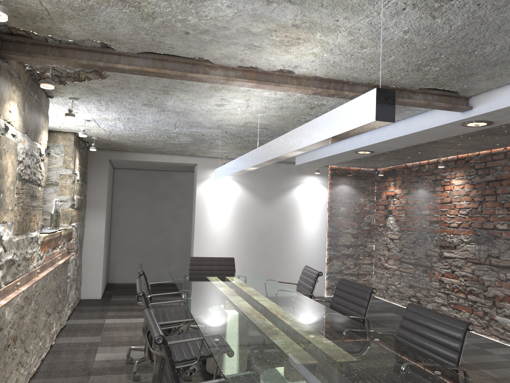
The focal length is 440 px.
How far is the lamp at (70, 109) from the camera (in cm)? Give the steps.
Edges: (74, 97), (69, 117)
Real span ≈ 16.6 cm
Span in pixels = √((74 − 69)² + (117 − 97)²) = 21 px
Depth = focal length × real span ÷ span in pixels = 440 × 16.6 ÷ 21 = 347.8 cm
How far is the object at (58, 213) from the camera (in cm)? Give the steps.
Edges: (58, 199), (58, 228)
Real span ≈ 28.9 cm
Span in pixels = 228 − 199 = 29 px
Depth = focal length × real span ÷ span in pixels = 440 × 28.9 ÷ 29 = 438.5 cm
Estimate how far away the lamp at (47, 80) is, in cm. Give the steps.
Edges: (50, 66), (54, 87)
Real span ≈ 12.9 cm
Span in pixels = √((54 − 50)² + (87 − 66)²) = 21 px
Depth = focal length × real span ÷ span in pixels = 440 × 12.9 ÷ 21 = 270.3 cm
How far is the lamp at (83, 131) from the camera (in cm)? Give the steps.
Edges: (85, 119), (82, 137)
Real span ≈ 18.3 cm
Span in pixels = √((85 − 82)² + (137 − 119)²) = 18 px
Depth = focal length × real span ÷ span in pixels = 440 × 18.3 ÷ 18 = 447.3 cm
